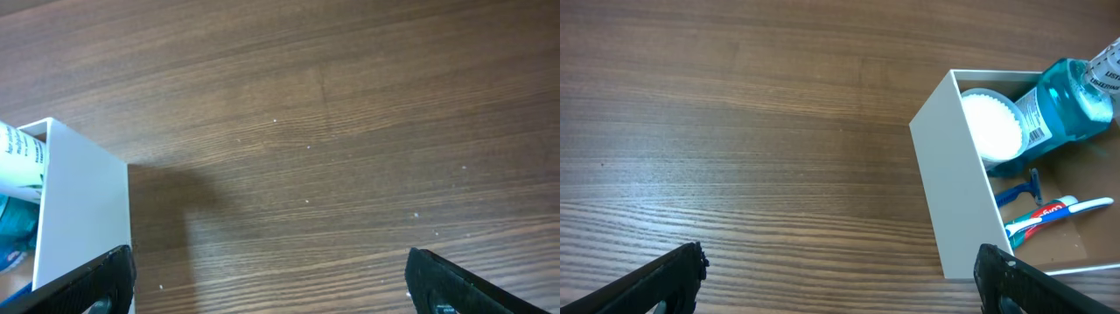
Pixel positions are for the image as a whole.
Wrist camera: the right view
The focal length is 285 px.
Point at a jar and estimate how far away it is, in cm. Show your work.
Position in the image: (990, 126)
Edges: (984, 88), (1010, 159)
Apparent span = √((1010 - 984)² + (159 - 88)²) = 76 px
True span ≈ 7.7 cm
Distance from the camera = focal length · true span / apparent span = 285 · 7.7 / 76 = 28.9 cm
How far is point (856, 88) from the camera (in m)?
0.367
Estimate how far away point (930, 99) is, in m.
0.308
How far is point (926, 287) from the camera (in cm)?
28.3
